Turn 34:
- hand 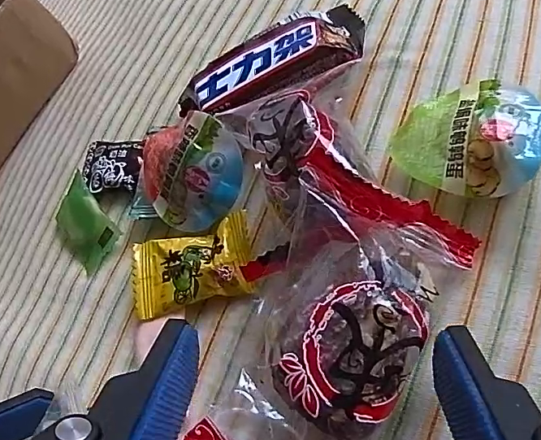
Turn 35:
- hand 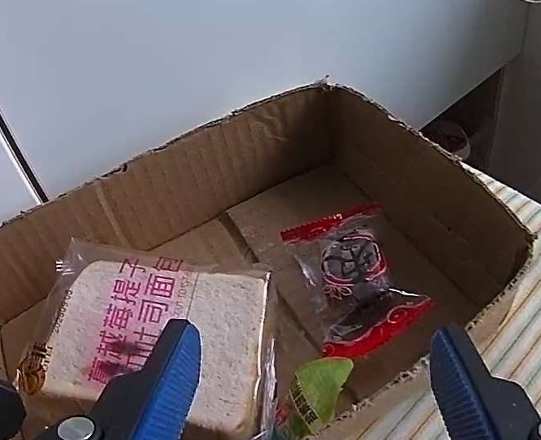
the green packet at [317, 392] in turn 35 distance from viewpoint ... 19.4 centimeters.
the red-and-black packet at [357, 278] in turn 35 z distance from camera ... 21.9 centimeters.
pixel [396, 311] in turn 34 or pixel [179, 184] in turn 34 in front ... Pixel [396, 311] in turn 34.
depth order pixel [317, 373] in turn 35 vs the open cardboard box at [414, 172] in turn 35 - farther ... The open cardboard box at [414, 172] in turn 35.
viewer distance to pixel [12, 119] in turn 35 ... 24.4 centimeters.
